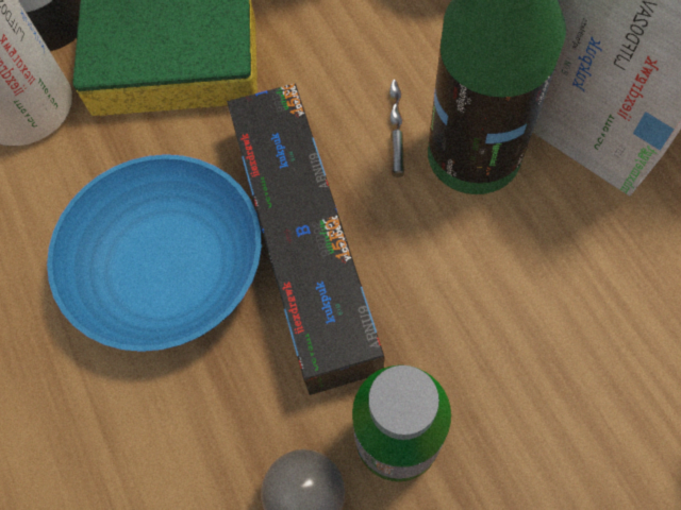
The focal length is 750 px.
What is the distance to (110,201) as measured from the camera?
18.17 inches

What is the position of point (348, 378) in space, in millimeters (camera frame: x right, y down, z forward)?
(4, 69, 415)

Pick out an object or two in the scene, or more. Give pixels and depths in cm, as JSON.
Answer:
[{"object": "sponge", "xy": [164, 54], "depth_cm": 48.2}, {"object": "ball", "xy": [302, 482], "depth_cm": 36.5}, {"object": "bottle", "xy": [400, 422], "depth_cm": 32.0}]

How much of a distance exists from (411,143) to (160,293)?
185 millimetres

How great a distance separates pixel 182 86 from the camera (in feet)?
1.578

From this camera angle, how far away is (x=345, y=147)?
489 millimetres

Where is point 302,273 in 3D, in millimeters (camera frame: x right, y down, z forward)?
(-21, 10, 415)

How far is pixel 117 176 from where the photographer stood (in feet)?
1.501

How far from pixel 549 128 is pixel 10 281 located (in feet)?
1.138

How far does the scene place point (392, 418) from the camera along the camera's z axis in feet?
1.053

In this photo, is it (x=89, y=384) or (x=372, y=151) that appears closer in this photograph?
(x=89, y=384)

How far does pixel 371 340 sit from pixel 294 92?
0.165m

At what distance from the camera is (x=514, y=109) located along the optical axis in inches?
15.24

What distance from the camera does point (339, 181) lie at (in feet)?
1.571

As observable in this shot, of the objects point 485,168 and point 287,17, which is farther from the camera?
point 287,17

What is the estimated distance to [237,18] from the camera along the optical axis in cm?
49.1

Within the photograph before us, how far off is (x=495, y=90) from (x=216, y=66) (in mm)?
191

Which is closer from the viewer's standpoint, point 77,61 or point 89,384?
point 89,384
